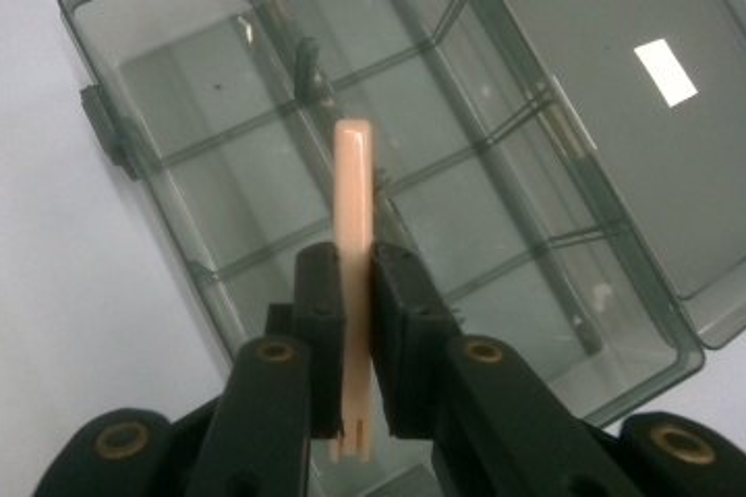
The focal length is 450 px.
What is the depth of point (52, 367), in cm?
16.3
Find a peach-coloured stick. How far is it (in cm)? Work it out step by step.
Pixel: (351, 129)
Endpoints: (350, 454), (353, 121)
Span in pixels = sqrt((353 - 350)^2 + (454 - 121)^2) = 333 px
True span ≈ 6.6 cm
Distance from the camera = focal length * true span / span in pixels = 450 * 6.6 / 333 = 8.9 cm
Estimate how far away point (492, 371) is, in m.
0.064
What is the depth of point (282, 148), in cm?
17.8
